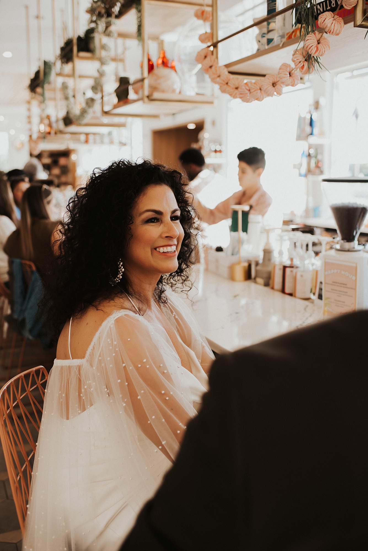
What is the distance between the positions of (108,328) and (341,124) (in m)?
5.29

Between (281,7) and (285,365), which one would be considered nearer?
(285,365)

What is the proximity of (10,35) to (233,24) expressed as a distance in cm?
539

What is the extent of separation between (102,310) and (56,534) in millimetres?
607

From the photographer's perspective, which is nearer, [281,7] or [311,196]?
[281,7]

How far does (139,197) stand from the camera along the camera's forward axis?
1.46 m

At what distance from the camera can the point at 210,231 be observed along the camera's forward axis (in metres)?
7.03

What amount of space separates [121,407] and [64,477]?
0.30 meters

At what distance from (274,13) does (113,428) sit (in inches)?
62.6

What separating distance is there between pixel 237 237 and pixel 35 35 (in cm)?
524

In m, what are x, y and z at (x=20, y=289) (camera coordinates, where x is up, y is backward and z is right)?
(-0.10, -3.13, -1.12)

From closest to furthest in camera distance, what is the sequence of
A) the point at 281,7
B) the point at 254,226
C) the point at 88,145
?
the point at 281,7
the point at 254,226
the point at 88,145

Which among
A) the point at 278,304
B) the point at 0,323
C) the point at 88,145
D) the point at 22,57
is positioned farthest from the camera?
the point at 88,145

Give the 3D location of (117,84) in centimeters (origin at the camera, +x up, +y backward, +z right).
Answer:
(163, -391, -57)

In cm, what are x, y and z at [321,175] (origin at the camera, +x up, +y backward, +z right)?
(121, -556, 167)

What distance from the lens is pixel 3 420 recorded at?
1.46m

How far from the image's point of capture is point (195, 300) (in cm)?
245

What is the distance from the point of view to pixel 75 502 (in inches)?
47.9

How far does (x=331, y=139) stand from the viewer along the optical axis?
561 cm

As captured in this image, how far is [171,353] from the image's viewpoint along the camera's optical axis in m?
1.31

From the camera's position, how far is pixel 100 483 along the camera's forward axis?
123 centimetres

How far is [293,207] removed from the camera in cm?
645

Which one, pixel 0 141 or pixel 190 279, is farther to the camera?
pixel 0 141
